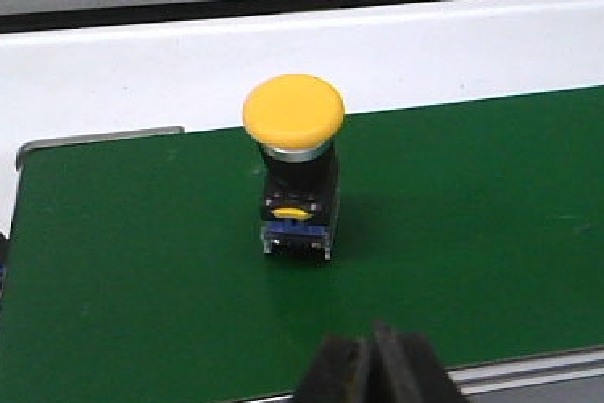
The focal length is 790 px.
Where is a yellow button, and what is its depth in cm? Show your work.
Pixel: (295, 112)
Edge pixels: (244, 112), (343, 112)
Span in the image = 343 - 244 = 99 px
Actual span ≈ 3.6 cm
Depth = focal length * actual span / span in the image = 790 * 3.6 / 99 = 28.7 cm
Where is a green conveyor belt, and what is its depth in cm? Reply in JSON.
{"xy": [514, 226], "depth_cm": 35.2}
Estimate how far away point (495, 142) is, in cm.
38.7
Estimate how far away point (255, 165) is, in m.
0.376
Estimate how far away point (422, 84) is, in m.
0.520
